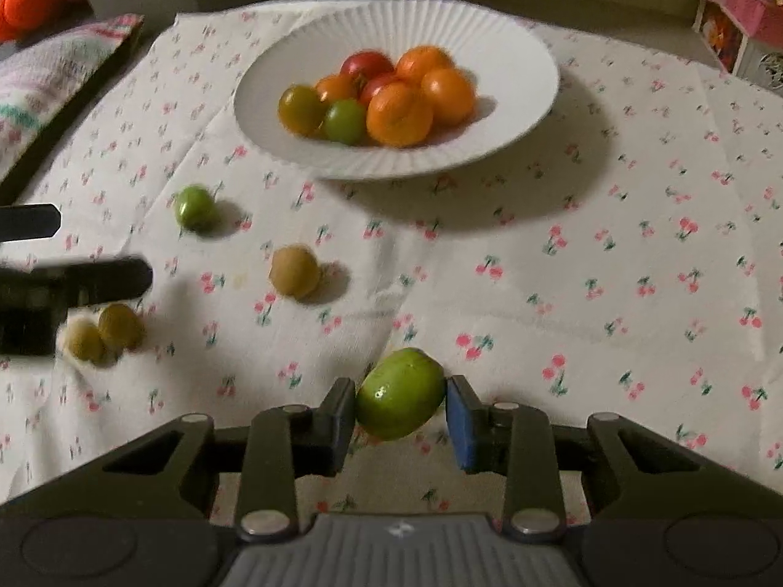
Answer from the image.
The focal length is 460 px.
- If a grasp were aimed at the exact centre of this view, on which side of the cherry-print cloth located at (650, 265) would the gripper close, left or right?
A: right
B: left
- B
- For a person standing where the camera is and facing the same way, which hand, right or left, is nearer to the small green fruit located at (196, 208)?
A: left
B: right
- A
